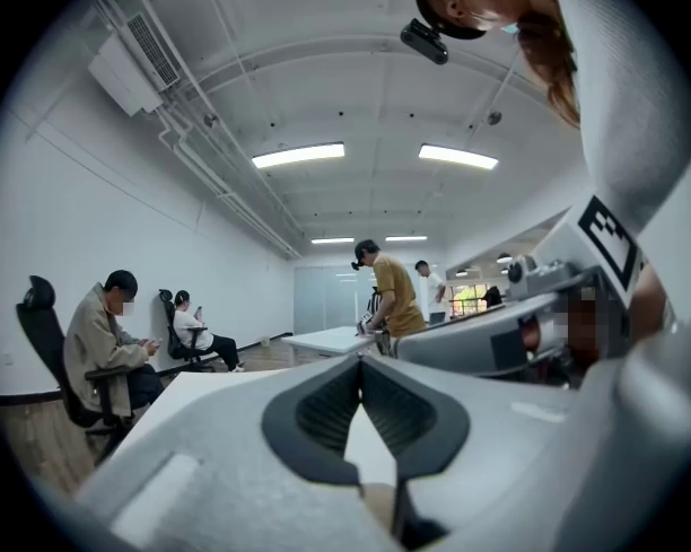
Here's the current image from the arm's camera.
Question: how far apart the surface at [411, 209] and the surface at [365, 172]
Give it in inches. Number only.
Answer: 73.4

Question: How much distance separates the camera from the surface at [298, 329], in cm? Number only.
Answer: 498.8

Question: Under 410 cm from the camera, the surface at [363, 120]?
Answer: yes

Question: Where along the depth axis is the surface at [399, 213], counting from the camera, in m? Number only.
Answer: 4.489

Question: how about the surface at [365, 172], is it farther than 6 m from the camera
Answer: no

